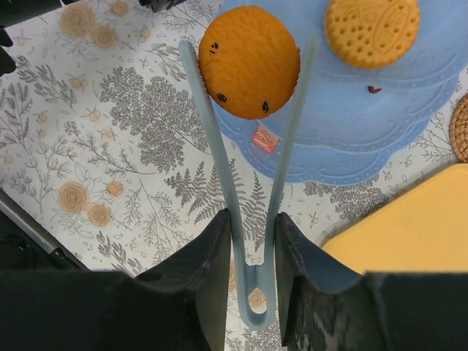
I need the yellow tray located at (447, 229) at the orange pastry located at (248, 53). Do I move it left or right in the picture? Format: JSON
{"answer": "left"}

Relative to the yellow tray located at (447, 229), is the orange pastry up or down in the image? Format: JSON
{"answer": "up"}

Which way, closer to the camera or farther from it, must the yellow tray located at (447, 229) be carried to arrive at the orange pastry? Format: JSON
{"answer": "closer"}

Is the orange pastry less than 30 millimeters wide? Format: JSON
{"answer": false}

